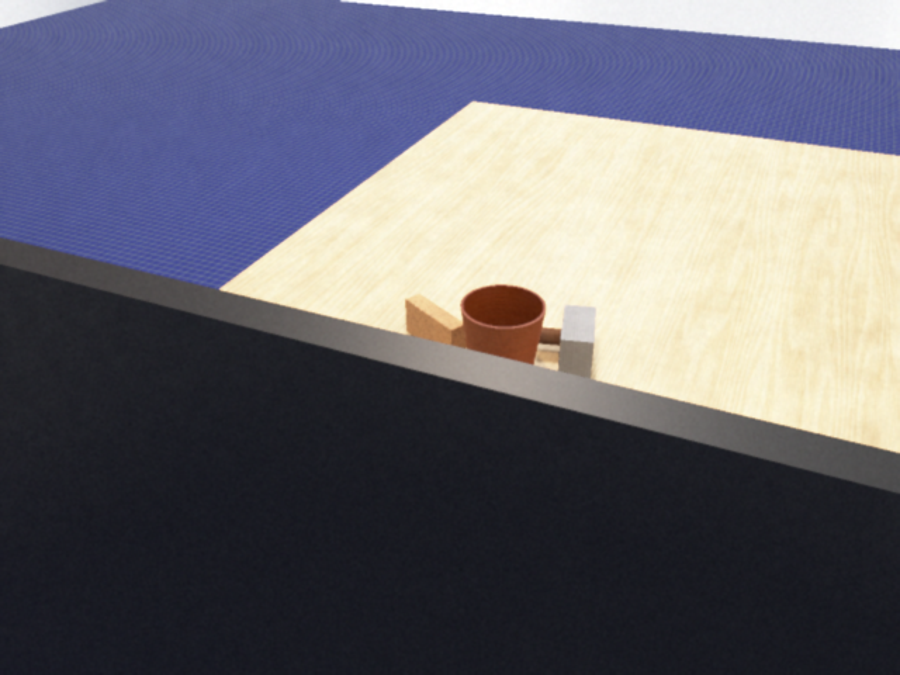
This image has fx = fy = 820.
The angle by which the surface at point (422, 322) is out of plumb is 0 deg.
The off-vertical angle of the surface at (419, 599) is 0 deg.
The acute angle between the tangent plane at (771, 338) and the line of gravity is 90 deg.
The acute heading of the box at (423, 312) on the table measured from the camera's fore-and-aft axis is 38 deg.
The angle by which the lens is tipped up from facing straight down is 57 deg.
